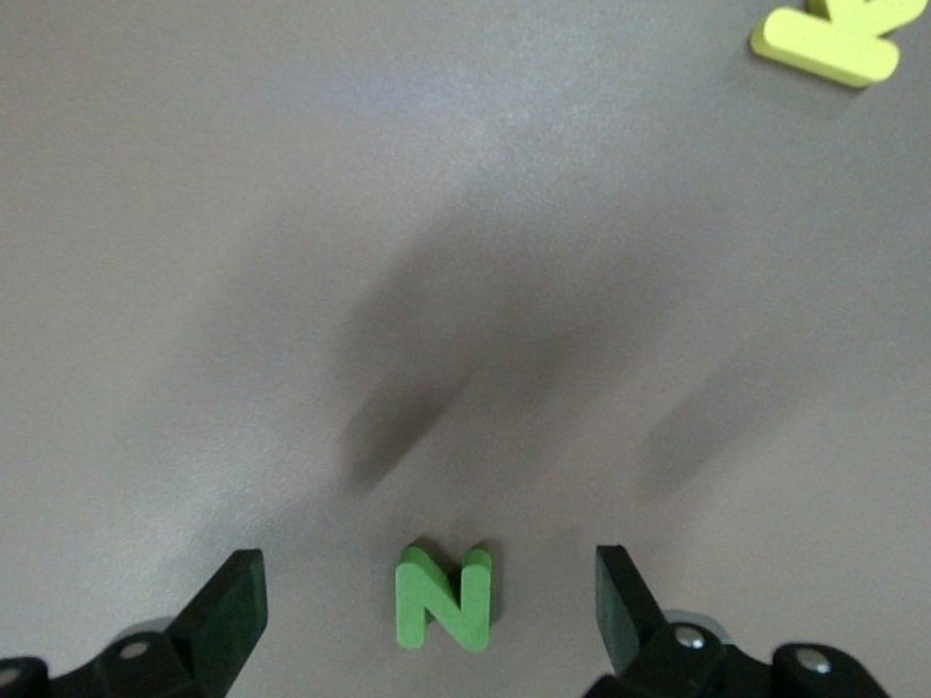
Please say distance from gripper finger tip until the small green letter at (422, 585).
0.014 m
